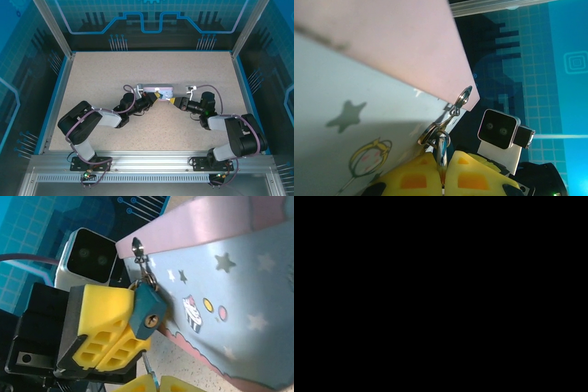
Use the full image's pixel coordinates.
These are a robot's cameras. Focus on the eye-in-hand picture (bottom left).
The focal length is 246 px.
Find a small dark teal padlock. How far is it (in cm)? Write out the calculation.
Position in the image: (146, 309)
Edge pixels: (142, 339), (153, 287)
Apparent size = √((153 - 142)² + (339 - 287)²) = 53 px
Physical size ≈ 3.0 cm
Depth = focal length · physical size / apparent size = 246 · 3.0 / 53 = 13.9 cm
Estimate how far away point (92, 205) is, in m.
0.755
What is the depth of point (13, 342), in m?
0.178
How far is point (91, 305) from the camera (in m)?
0.149
